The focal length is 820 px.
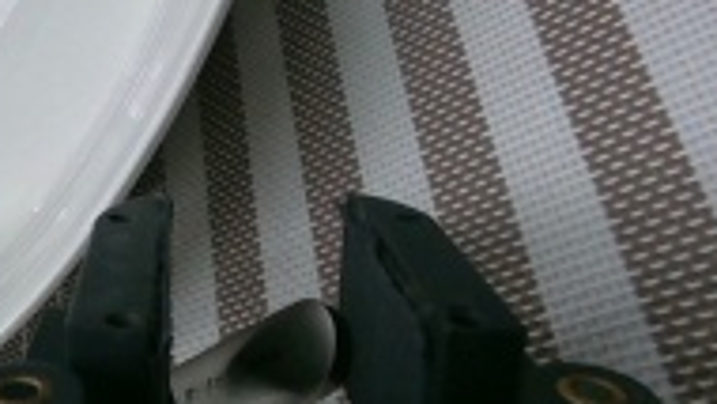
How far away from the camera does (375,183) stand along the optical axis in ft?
0.48

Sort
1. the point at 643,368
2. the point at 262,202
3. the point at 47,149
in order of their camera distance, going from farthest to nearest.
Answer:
the point at 47,149 → the point at 262,202 → the point at 643,368

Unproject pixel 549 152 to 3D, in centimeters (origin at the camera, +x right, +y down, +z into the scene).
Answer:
(2.7, -0.7, 13.0)

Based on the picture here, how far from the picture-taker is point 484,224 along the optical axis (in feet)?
0.43

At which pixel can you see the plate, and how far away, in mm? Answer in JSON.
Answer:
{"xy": [9, 39], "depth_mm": 229}

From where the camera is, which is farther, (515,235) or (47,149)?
(47,149)

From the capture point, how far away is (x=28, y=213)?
0.19 metres

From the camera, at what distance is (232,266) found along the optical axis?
0.515 feet

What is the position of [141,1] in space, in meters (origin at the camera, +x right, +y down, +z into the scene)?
(-0.053, -0.049, 0.195)

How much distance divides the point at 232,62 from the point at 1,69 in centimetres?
9.1

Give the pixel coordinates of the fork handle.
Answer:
[254, 368]

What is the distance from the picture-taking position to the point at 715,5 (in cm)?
12.6

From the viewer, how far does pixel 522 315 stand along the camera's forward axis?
124 mm

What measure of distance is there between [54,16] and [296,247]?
11.6 centimetres

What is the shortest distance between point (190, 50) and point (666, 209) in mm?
71

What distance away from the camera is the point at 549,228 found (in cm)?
12.6

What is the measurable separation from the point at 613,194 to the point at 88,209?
0.07 m

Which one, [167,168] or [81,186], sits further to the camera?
[167,168]

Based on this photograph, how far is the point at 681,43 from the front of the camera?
12.6 centimetres
